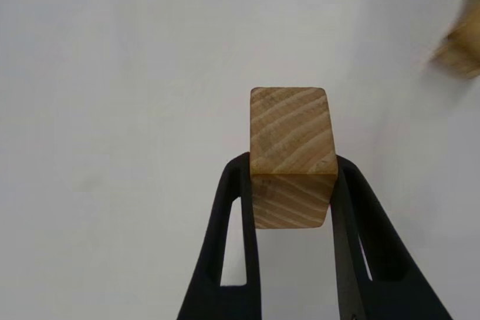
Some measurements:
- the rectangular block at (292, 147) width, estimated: 2.5cm
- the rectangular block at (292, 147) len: 4.8cm
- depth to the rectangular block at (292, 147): 11.3cm
